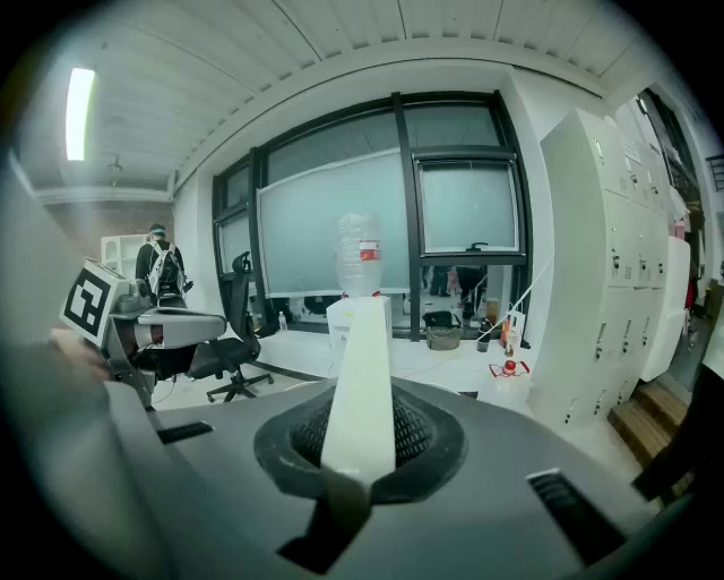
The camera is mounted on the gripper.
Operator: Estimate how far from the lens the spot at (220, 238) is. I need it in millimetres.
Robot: 2008 millimetres
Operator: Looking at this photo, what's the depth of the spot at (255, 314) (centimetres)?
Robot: 205.8 centimetres
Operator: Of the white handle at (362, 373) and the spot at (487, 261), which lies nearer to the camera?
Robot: the white handle at (362, 373)
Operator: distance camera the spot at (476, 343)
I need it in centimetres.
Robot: 120.4 centimetres
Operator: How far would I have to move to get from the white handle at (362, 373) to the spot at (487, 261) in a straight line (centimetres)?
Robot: 142.9 centimetres
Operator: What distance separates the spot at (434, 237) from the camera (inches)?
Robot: 49.5 inches
